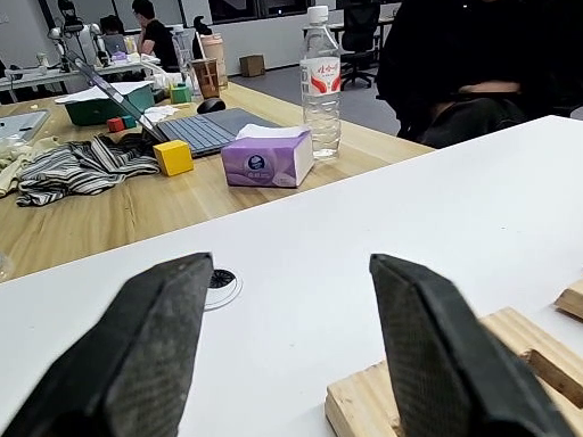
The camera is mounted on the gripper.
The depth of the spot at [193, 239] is 36.4 cm.
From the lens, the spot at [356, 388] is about 18.3 cm away.
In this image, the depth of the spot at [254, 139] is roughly 50.8 cm.
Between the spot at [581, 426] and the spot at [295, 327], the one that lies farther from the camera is the spot at [295, 327].
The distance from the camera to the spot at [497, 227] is 34.6 cm.
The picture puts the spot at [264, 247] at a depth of 34.3 cm.
